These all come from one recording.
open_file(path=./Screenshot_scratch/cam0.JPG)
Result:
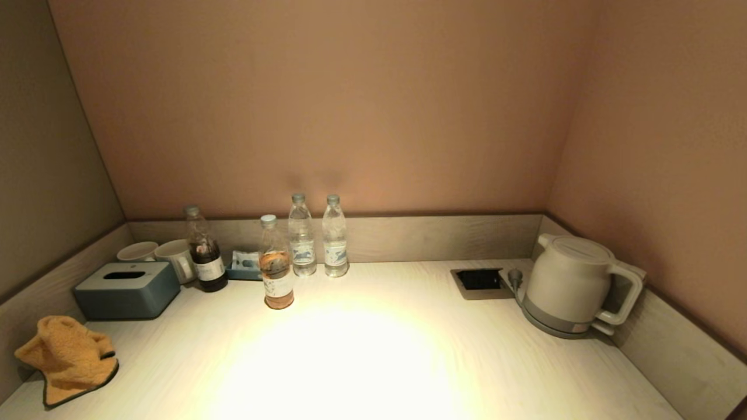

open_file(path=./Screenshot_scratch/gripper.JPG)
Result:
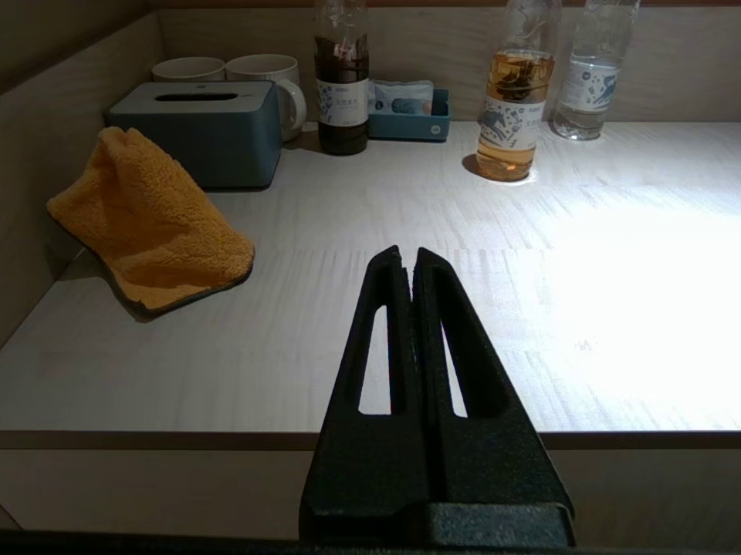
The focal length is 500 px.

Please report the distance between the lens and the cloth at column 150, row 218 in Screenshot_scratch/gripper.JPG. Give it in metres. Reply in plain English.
The depth of the cloth at column 150, row 218 in Screenshot_scratch/gripper.JPG is 0.396 m.

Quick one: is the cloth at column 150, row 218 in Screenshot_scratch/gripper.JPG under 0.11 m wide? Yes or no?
no

